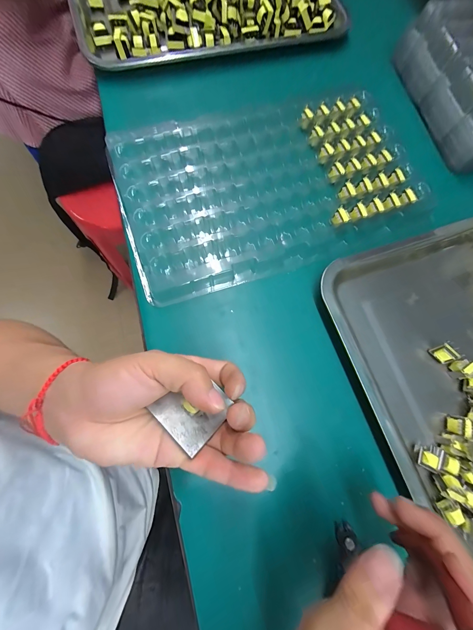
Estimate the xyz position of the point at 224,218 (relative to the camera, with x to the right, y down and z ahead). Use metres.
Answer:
(-0.013, -0.111, 0.274)

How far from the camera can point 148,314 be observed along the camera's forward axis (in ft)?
0.823

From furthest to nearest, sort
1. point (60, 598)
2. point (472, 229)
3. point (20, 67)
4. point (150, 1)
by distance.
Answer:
point (20, 67) > point (150, 1) > point (472, 229) > point (60, 598)

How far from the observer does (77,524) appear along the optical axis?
0.272m

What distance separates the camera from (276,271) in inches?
10.71

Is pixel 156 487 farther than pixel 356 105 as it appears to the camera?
Yes

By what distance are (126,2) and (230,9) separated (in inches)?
6.45

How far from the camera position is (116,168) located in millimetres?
267

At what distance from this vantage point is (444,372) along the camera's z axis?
25.6 cm

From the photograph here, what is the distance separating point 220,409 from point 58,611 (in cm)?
28.9

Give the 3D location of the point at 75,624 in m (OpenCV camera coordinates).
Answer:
(-0.162, 0.313, 0.241)

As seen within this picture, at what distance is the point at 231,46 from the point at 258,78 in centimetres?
6.5

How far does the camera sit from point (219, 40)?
32.6cm

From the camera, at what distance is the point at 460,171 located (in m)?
0.321

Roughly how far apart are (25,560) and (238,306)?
30.9cm

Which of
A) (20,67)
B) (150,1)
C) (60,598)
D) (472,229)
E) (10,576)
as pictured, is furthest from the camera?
(20,67)

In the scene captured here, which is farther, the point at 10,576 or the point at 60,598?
the point at 60,598

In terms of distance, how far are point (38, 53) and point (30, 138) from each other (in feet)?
0.592

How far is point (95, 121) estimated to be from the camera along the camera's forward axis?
55.1 cm

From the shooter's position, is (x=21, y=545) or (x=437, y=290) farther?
(x=437, y=290)

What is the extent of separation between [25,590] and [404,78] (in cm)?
75.0

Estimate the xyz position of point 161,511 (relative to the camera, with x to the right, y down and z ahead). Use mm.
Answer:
(-115, 301, 365)

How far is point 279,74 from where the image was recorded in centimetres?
38.4
